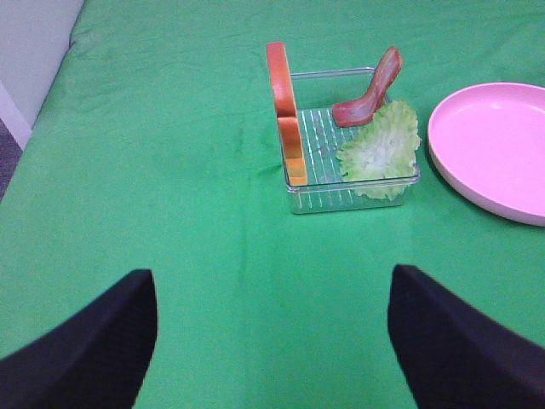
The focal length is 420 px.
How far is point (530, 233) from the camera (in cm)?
42.0
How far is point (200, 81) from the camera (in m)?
0.608
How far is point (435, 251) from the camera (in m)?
0.411
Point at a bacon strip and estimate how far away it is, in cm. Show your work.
Position in the image: (351, 112)
Opposite edges: (339, 126), (402, 60)
Span in the image = √((402 − 339)² + (126 − 60)²) = 91 px
Real span ≈ 10.6 cm
Depth = focal length × real span ÷ span in the image = 420 × 10.6 ÷ 91 = 48.9 cm
